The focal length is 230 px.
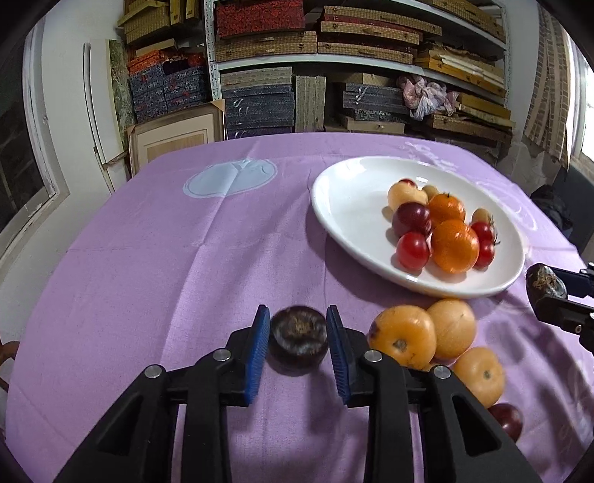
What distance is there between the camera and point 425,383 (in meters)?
0.061

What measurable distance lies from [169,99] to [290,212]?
1.387m

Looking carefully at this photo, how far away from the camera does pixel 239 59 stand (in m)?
0.920

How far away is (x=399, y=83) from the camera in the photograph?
1059mm

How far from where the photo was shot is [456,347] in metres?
0.114

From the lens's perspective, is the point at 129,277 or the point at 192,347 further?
the point at 129,277

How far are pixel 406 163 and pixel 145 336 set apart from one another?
1.282 feet

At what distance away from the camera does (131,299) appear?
180 mm

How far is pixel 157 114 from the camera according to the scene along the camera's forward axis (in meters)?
1.110

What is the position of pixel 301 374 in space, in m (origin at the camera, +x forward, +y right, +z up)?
(0.132, 0.003, -0.085)

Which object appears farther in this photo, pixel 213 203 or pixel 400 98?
pixel 400 98

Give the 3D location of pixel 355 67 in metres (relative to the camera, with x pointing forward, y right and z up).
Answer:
(1.035, 0.330, 1.010)

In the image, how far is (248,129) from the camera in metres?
1.203

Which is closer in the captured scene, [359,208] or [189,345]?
[189,345]

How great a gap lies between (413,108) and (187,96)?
4.225 feet

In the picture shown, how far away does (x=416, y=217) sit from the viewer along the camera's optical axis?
0.189 metres

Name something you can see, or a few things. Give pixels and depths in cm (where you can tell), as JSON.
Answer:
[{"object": "dark red plum", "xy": [505, 420]}, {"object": "plate", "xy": [346, 200], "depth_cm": 26.8}, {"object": "smaller mangosteen", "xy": [299, 339], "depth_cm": 11.6}]

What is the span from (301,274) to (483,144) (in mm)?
1631
